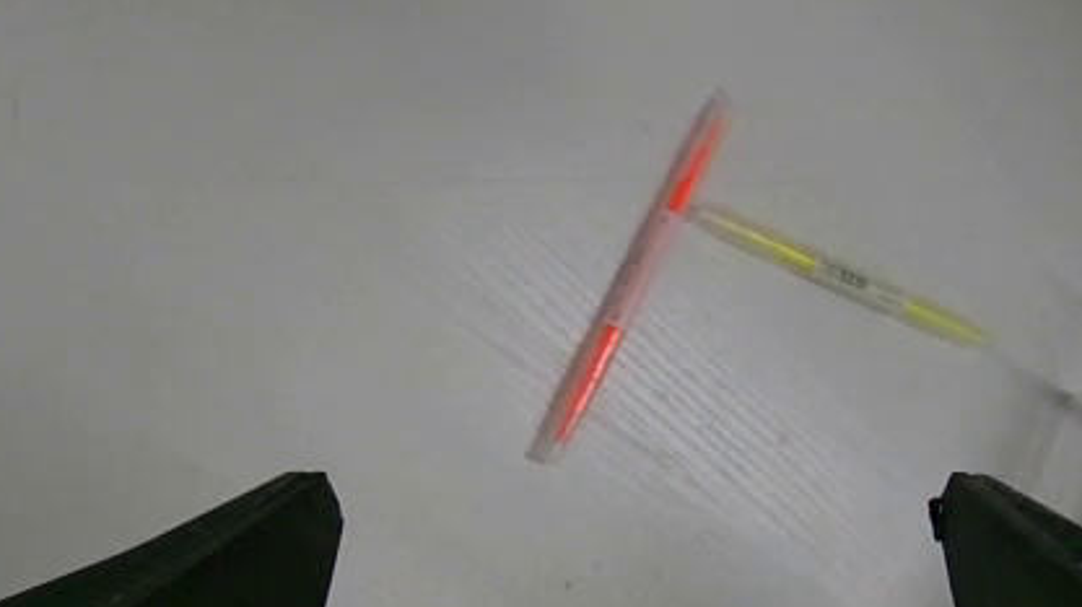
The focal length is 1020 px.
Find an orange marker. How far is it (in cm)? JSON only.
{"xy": [673, 206], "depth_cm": 38.3}
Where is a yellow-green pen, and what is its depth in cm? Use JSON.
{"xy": [725, 224], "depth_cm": 39.3}
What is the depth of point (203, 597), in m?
0.109
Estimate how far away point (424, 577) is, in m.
0.345
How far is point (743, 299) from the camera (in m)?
0.398
